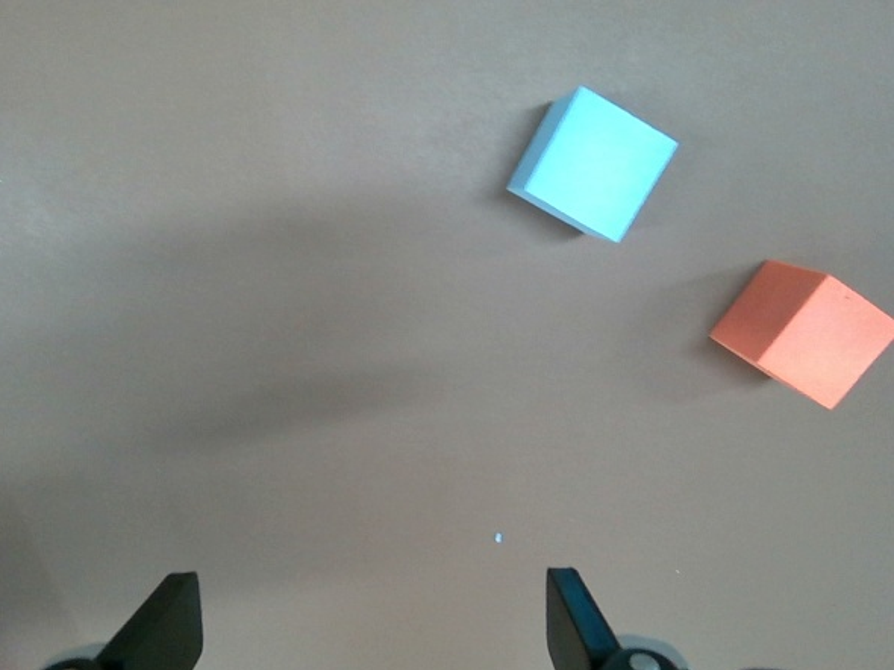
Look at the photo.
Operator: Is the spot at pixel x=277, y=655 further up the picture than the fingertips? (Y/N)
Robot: N
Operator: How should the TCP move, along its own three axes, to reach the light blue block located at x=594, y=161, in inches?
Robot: right 4.2, then up 5.9, then forward 6.3
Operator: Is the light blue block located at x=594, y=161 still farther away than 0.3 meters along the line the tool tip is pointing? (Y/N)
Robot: N
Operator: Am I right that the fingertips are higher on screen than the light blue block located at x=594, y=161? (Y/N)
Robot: N
